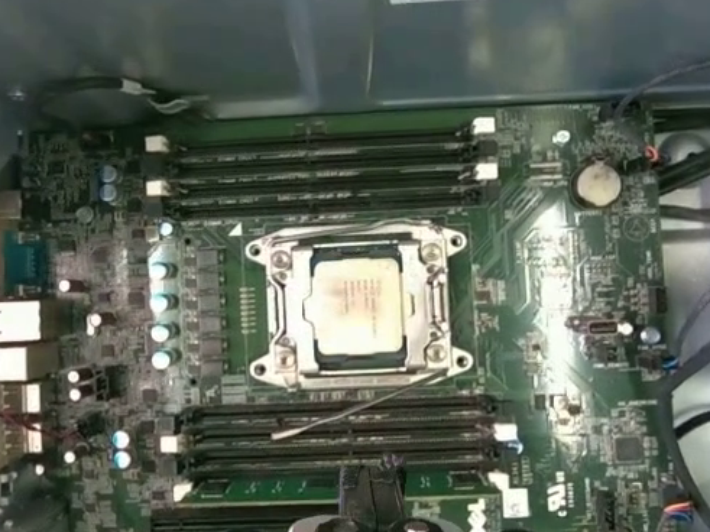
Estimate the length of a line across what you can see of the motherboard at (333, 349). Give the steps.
Actual size ≈ 28.3 cm
Opposite edges: (61, 360), (661, 337)
Apparent size = √((661 − 61)² + (360 − 337)²) = 600 px
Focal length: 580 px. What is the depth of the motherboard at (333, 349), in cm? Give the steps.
Distance from the camera = focal length × actual size / apparent size = 580 × 28.3 / 600 = 27.4 cm
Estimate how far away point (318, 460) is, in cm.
26.5
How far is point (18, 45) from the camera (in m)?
0.18
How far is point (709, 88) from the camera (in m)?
0.26
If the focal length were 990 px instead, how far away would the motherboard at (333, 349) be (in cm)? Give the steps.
Distance from the camera = focal length × actual size / apparent size = 990 × 28.3 / 600 = 46.7 cm
